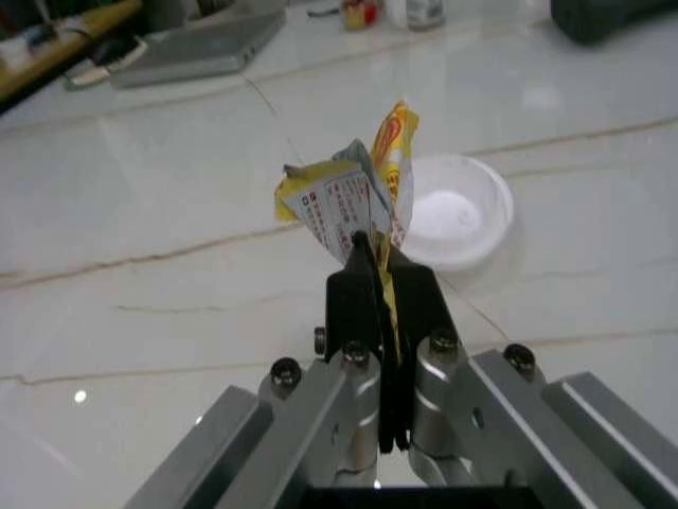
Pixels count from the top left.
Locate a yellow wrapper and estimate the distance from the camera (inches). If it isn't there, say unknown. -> [355, 185], 5.4 inches
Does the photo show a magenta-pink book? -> Nope.
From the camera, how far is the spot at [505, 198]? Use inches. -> 10.1 inches.
